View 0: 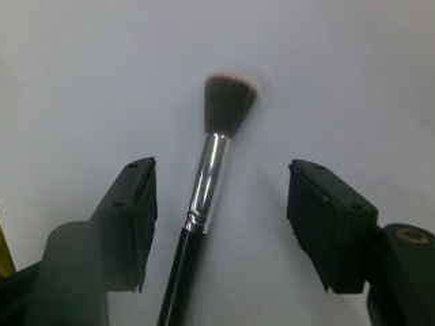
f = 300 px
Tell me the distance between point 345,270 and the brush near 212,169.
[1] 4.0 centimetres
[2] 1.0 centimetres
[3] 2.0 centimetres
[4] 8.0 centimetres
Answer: [4]
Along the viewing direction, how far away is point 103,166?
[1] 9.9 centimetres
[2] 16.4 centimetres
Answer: [2]
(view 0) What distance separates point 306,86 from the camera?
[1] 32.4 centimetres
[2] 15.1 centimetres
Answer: [2]
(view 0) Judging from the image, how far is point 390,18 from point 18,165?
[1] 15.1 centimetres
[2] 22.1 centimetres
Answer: [2]
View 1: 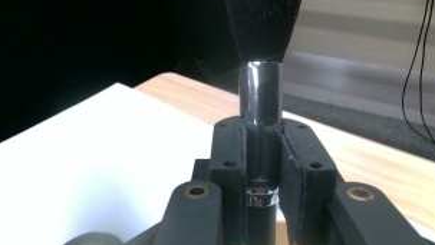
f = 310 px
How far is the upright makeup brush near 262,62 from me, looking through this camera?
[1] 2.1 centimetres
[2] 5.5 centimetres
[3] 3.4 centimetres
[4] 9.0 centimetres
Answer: [4]
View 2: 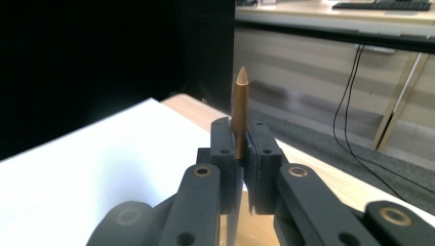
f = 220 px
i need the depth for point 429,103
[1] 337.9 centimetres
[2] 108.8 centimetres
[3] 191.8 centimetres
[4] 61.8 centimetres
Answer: [2]
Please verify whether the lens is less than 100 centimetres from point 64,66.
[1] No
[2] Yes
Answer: [2]
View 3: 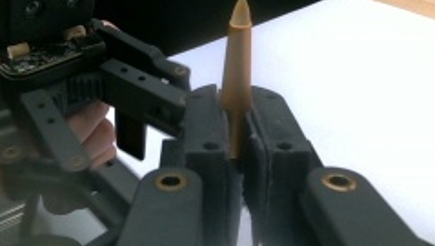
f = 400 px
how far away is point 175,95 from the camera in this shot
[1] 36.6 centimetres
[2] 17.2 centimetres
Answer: [2]
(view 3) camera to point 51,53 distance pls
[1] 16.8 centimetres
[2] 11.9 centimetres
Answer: [1]
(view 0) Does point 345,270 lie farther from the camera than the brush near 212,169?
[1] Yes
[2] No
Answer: [2]
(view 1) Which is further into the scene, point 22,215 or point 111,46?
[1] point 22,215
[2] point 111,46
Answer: [2]
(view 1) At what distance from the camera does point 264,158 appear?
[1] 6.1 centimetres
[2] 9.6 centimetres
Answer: [2]
